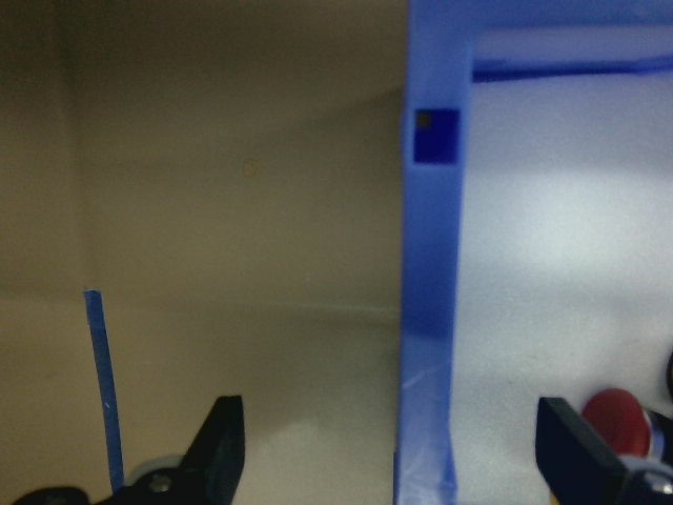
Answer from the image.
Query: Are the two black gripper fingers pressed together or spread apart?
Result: The two black fingers are spread apart.
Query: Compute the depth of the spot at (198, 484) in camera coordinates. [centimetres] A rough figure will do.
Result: 11 cm
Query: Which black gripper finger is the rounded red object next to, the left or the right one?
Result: The rounded red object is next to the right gripper finger.
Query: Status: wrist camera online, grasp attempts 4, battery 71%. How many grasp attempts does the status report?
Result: 4 attempts
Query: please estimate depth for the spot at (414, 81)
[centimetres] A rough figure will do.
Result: 9 cm
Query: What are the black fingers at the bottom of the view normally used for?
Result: Gripping and picking things up
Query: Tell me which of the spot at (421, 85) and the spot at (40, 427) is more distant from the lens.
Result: the spot at (40, 427)
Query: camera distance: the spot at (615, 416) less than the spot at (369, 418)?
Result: yes
